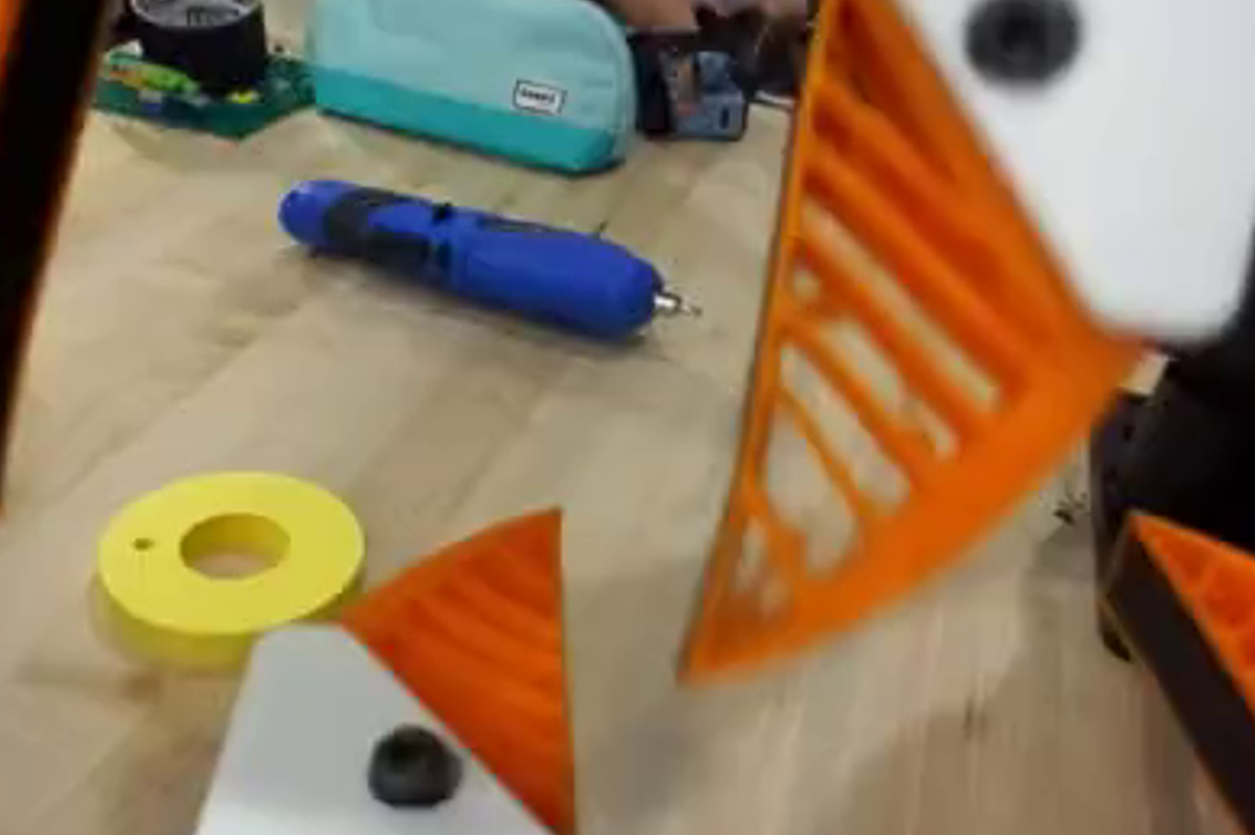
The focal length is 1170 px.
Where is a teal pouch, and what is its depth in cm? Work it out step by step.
Location: (479, 62)
Endpoints: (307, 31), (633, 96)
Apparent size = sqrt((633 - 307)^2 + (96 - 31)^2) = 332 px
Real size ≈ 22.9 cm
Depth = focal length * real size / apparent size = 1170 * 22.9 / 332 = 80.7 cm
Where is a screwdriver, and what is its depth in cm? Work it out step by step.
Location: (550, 272)
Endpoints: (280, 207), (693, 311)
Apparent size = sqrt((693 - 280)^2 + (311 - 207)^2) = 426 px
Real size ≈ 22.4 cm
Depth = focal length * real size / apparent size = 1170 * 22.4 / 426 = 61.5 cm
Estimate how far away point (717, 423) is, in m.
0.536
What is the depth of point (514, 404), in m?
0.531
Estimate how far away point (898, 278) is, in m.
0.146
